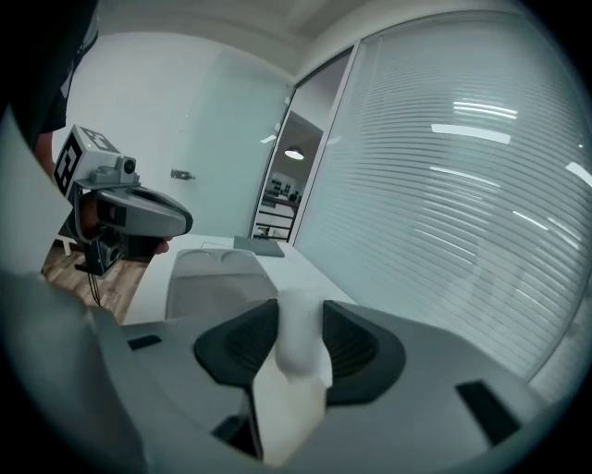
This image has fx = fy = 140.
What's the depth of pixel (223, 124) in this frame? Around 100.2 cm.
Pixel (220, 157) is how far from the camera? Around 111.6 cm.
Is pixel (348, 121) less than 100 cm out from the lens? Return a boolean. True
